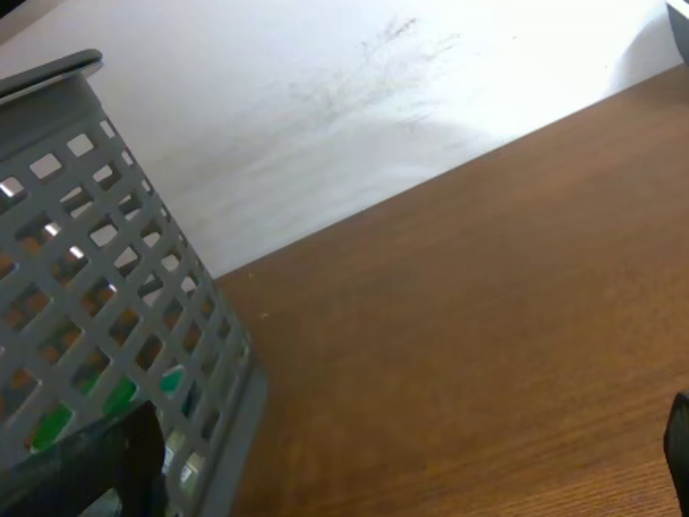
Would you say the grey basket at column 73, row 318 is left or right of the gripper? left
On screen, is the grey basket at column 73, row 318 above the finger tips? yes
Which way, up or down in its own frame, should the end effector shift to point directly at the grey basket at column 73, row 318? down
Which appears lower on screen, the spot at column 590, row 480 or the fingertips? the spot at column 590, row 480
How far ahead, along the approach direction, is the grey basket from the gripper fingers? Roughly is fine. 158 mm
